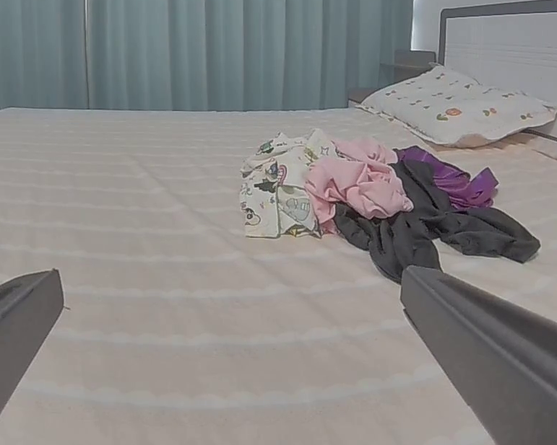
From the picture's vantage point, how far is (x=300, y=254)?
21.60 inches

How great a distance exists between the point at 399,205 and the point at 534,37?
0.952 meters

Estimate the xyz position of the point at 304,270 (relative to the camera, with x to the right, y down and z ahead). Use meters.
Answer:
(0.034, 0.065, 0.518)

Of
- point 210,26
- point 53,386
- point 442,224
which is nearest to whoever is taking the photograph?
point 53,386

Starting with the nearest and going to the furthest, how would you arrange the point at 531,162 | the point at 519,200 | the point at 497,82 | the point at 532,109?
the point at 519,200 → the point at 531,162 → the point at 532,109 → the point at 497,82

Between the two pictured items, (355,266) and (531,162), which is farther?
(531,162)

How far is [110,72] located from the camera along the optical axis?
5.288 feet

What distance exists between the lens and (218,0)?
5.067 feet

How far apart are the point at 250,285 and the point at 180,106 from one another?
4.917 feet

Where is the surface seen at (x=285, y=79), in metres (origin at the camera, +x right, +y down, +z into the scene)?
(0.046, -0.707, 1.798)

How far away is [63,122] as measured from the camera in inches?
45.84

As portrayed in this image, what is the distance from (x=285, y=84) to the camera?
180.8 cm

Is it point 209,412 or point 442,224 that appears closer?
point 209,412

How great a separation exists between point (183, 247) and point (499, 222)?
491 mm

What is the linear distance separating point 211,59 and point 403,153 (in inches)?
47.34

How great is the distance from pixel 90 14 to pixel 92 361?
5.614 ft

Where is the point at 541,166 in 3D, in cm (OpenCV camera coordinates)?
(68.8, -9.8, 89.1)

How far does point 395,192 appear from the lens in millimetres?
598

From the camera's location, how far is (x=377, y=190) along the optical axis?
1.913ft

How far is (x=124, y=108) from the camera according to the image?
1.712 meters

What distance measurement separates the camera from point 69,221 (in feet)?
1.868

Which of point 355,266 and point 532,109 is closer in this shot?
point 355,266

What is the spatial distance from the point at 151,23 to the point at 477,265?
1.673m
